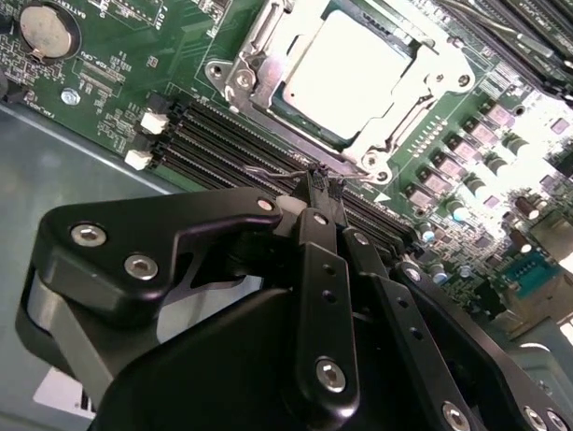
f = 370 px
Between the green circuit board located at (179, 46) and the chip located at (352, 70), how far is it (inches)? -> 2.9
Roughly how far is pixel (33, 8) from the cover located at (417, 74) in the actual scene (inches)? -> 6.2
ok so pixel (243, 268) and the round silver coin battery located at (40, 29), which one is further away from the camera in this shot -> round silver coin battery located at (40, 29)
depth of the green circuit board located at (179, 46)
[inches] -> 6.2
